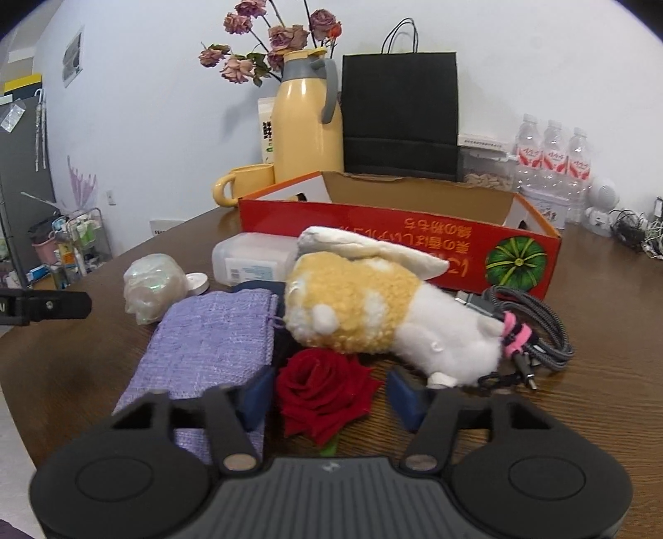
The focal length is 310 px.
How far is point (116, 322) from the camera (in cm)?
25.4
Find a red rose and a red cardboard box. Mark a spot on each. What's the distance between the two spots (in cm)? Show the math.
Red rose: at (325, 393), depth ≈ 14.7 cm
Red cardboard box: at (442, 238), depth ≈ 25.7 cm
Gap in the image plane ≈ 14.2 cm
Depth gap = 25.7 - 14.7 = 11.0 cm
Total distance = sqrt(gap in the image plane^2 + depth gap^2) = sqrt(14.2^2 + 11.0^2) = 18.0 cm
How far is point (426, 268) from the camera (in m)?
0.213
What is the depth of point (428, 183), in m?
0.443
